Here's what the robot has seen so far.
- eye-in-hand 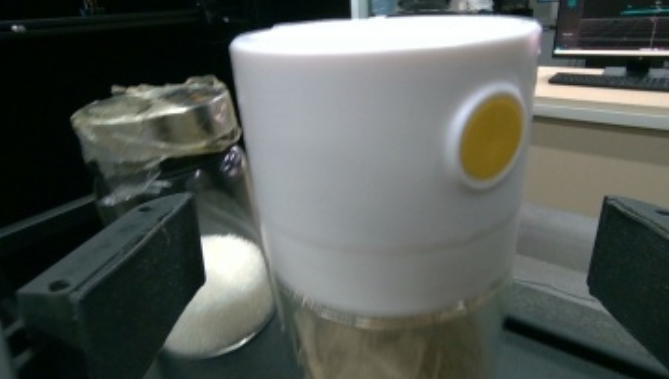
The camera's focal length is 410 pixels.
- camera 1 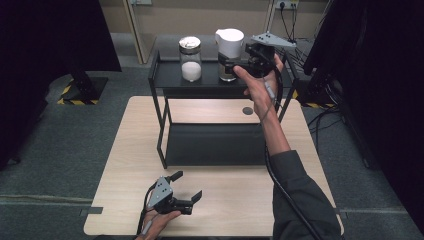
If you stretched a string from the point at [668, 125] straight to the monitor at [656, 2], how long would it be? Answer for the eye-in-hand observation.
Approx. 545 millimeters.
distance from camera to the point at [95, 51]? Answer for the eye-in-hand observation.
Approx. 1107 millimeters.
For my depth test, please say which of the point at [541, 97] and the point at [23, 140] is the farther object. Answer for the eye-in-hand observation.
The point at [541, 97].
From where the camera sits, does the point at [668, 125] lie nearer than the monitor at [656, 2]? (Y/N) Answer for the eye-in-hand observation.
Y.
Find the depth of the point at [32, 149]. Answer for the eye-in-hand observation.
Approx. 1058 millimeters.
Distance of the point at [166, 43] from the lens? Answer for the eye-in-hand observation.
Approx. 1253 millimeters.
